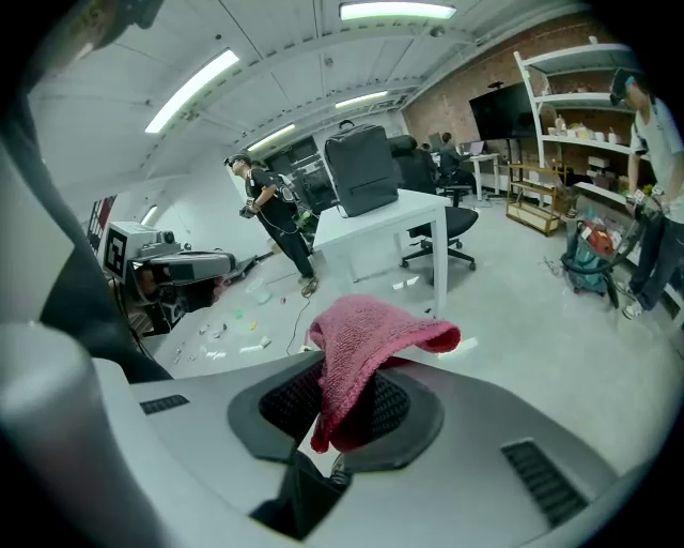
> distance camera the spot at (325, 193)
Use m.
2.790 metres.
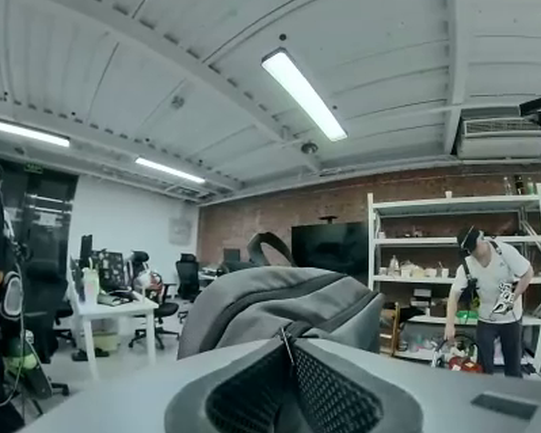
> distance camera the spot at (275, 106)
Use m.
2.365 metres.
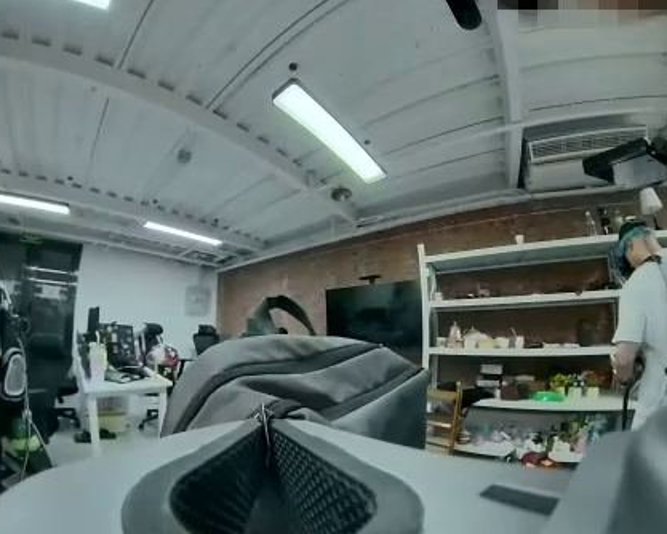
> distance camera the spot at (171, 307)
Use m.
4.049 metres.
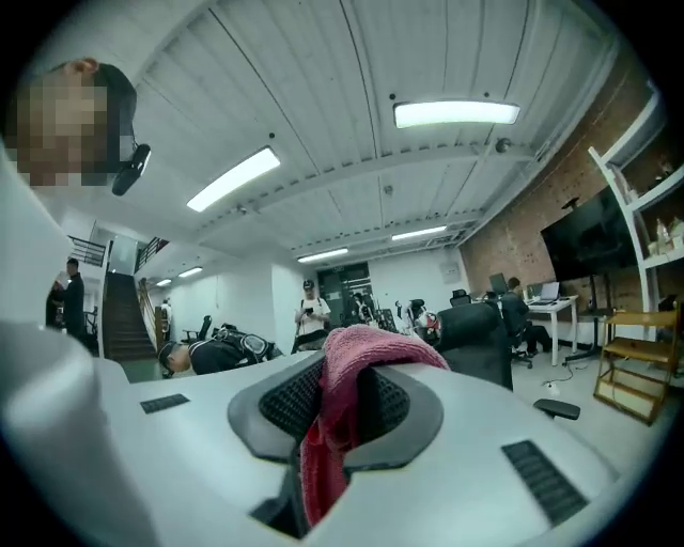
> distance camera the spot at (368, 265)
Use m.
4.626 metres.
